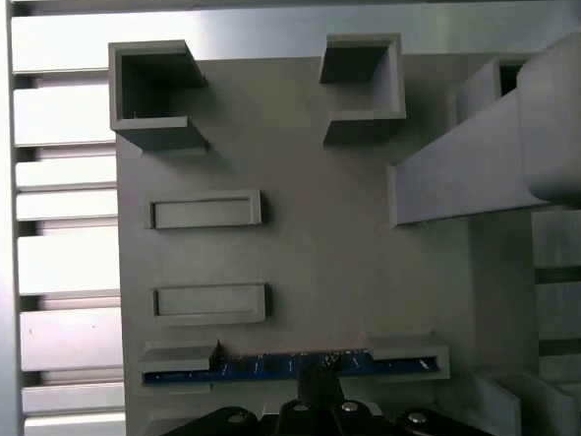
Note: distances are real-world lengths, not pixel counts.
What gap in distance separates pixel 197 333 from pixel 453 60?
0.198m

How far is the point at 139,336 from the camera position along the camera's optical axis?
197 millimetres

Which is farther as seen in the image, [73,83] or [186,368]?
[73,83]

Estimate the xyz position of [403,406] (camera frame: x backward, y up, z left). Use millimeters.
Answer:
(-196, -97, -58)

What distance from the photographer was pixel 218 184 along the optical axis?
0.202 meters

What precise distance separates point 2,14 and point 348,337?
252mm

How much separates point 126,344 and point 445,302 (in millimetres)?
167

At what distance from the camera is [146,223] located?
190 millimetres

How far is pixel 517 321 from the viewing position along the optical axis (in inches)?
7.95

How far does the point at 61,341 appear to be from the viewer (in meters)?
0.203

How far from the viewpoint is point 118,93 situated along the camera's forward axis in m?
0.168

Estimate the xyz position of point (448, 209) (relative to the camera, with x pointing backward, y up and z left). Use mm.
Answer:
(-137, 3, -56)

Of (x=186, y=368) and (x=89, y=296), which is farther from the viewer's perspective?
(x=89, y=296)

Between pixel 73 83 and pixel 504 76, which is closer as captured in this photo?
pixel 504 76

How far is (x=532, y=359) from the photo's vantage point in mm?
201

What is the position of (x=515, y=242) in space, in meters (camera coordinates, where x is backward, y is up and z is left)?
(-0.205, -0.013, -0.120)

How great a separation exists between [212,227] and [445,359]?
129 millimetres

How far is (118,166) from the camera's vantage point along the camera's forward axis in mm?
202

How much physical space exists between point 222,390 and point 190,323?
4.0 centimetres

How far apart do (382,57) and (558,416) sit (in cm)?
17.9

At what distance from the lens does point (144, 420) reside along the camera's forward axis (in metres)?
0.195
